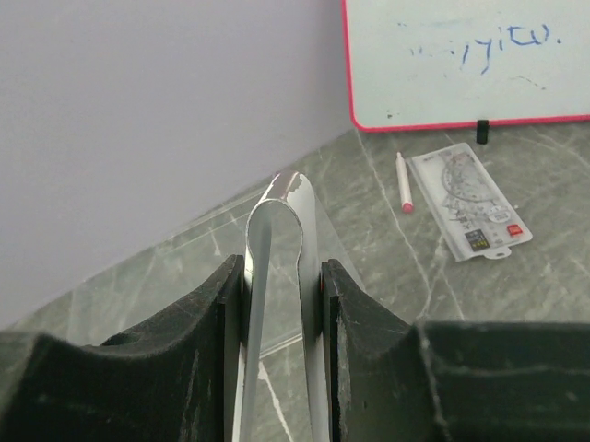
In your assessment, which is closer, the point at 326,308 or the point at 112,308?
the point at 326,308

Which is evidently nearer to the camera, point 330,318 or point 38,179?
point 330,318

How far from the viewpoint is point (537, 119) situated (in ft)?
1.582

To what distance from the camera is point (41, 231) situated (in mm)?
555

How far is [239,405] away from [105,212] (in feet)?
1.690

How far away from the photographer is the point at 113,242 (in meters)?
0.606

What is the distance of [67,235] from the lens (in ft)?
1.880

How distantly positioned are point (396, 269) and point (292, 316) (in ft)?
0.424

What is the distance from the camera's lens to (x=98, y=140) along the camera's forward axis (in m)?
0.512

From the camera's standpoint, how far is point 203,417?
90 mm

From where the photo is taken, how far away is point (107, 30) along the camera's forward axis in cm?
44.6

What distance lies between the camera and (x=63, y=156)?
0.507 metres

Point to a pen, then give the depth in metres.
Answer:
(405, 181), 0.517 metres

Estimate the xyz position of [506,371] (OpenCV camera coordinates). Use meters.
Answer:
(0.017, 0.012, 0.031)

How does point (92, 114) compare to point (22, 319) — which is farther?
point (22, 319)

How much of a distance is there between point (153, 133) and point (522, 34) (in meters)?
0.468

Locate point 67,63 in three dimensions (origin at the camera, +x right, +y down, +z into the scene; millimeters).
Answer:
(-257, -178, 451)

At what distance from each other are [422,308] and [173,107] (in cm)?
39.1
